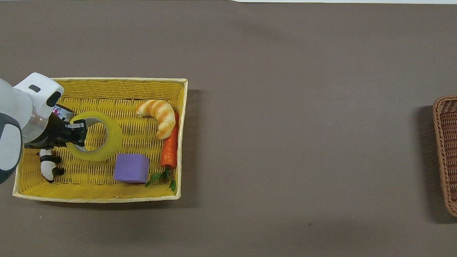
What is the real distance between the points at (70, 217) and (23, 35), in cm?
51.5
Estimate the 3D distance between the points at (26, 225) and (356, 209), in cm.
83.0
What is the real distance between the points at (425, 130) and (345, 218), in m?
0.32
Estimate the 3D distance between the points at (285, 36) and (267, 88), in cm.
15.3
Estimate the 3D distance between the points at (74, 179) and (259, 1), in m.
0.68
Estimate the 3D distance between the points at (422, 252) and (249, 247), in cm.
43.8
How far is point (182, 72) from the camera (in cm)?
89.8
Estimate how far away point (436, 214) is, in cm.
85.4
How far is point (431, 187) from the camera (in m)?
0.86
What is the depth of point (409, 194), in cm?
85.7
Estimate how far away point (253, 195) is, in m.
0.86
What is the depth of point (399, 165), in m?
0.87
